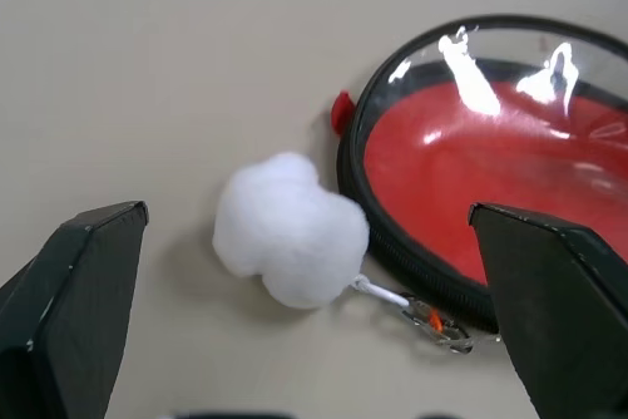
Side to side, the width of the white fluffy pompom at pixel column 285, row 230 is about 58 millimetres.
